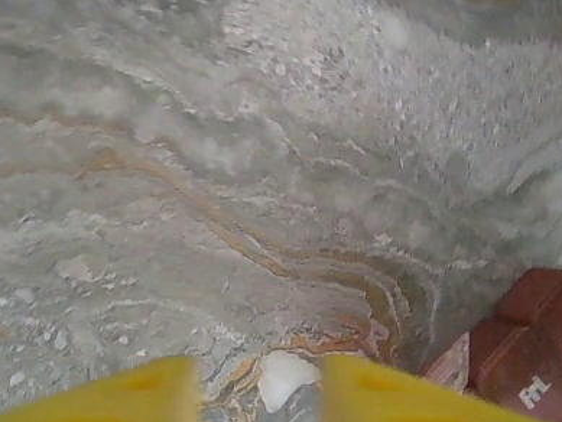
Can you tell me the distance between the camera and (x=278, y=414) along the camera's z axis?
190mm

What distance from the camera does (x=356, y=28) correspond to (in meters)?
0.200

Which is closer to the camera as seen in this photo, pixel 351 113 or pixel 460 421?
pixel 460 421

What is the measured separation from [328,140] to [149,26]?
2.79 inches

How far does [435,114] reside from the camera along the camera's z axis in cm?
21.0

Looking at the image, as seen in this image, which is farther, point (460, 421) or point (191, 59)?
point (191, 59)

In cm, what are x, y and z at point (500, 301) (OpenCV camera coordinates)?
(8.1, 3.3, 21.7)

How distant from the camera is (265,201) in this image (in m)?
0.189

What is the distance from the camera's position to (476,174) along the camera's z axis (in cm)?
21.6

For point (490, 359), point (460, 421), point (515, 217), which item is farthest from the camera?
point (515, 217)

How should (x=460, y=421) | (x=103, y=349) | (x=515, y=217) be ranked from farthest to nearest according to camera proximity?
1. (x=515, y=217)
2. (x=103, y=349)
3. (x=460, y=421)

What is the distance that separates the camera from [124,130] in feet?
0.570

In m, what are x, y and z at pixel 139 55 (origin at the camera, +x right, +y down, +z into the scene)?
(-0.045, -0.049, 0.175)

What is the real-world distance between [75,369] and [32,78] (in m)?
0.088

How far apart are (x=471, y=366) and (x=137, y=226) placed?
118 millimetres

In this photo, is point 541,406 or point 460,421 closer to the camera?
point 460,421

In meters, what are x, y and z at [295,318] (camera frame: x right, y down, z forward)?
(0.005, 0.036, 0.192)

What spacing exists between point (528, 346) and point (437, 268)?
0.038m

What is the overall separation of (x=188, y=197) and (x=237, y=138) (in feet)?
0.083

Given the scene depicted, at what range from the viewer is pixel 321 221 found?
0.195 m

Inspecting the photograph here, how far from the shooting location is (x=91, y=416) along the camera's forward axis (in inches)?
2.72

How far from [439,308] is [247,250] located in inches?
2.96

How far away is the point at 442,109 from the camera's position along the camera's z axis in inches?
8.33
